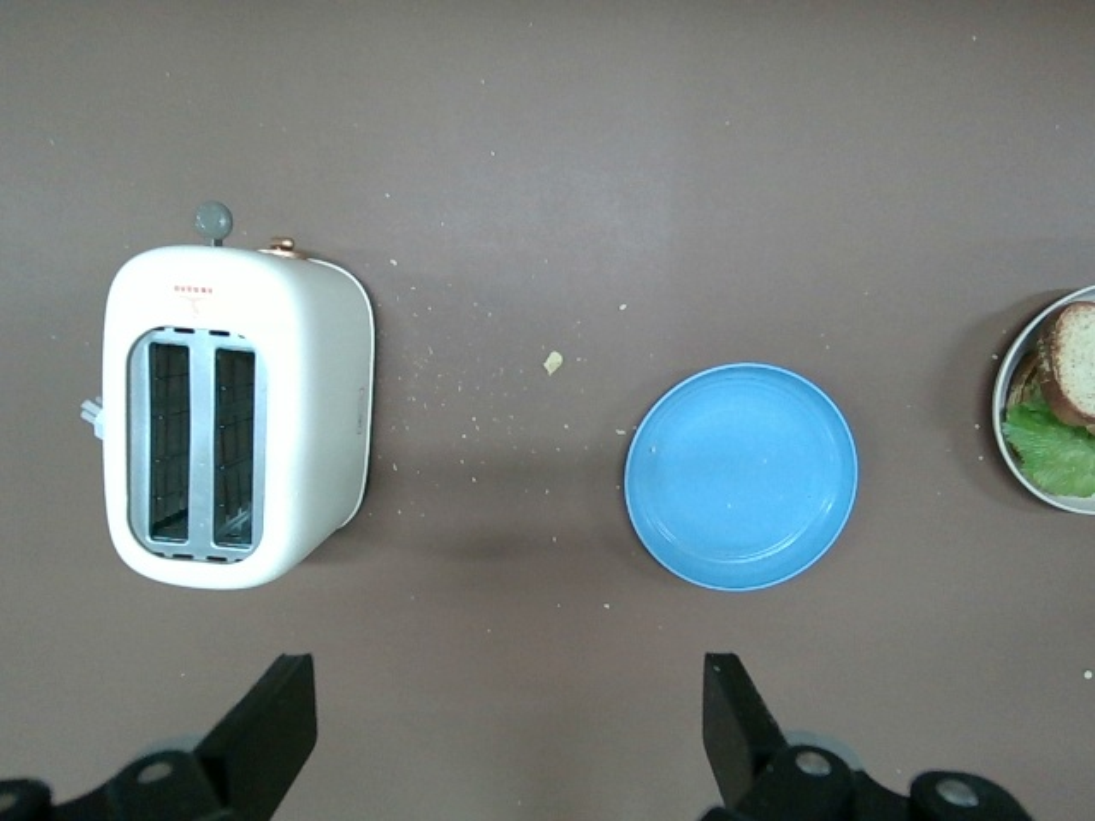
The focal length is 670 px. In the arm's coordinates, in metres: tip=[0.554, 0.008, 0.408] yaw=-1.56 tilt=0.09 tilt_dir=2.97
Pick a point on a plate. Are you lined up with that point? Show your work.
Plate: at (743, 466)
Where the gripper would land: (548, 406)
Error right in the picture ≈ 0.167 m
Error up in the picture ≈ -0.055 m
Picture right, in the arm's axes = (cos(yaw), sin(yaw)) = (cos(-1.56), sin(-1.56)) = (0.011, -1.000)
Picture up, in the arm's axes = (-sin(yaw), cos(yaw)) = (1.000, 0.011)
Move = error right * picture right + error up * picture up = 0.167 * (0.011, -1.000) + (-0.055) * (1.000, 0.011) = (-0.053, -0.168) m
Goal = tip + move = (0.554, 0.008) + (-0.053, -0.168) = (0.501, -0.160) m
Distance to move = sqrt((-0.053)^2 + (-0.168)^2) = 0.176 m
Lined up (within 0.02 m)? 0.176 >= 0.02, so no
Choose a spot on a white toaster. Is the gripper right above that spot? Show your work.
White toaster: at (233, 414)
Where the gripper would land: (548, 406)
Error right in the picture ≈ -0.204 m
Error up in the picture ≈ 0.021 m
Picture right, in the arm's axes = (cos(yaw), sin(yaw)) = (cos(-1.56), sin(-1.56)) = (0.011, -1.000)
Picture up, in the arm's axes = (-sin(yaw), cos(yaw)) = (1.000, 0.011)
Move = error right * picture right + error up * picture up = -0.204 * (0.011, -1.000) + 0.021 * (1.000, 0.011) = (0.019, 0.204) m
Goal = tip + move = (0.554, 0.008) + (0.019, 0.204) = (0.573, 0.212) m
Distance to move = sqrt(0.019^2 + 0.204^2) = 0.205 m
Lined up (within 0.02 m)? 0.205 >= 0.02, so no
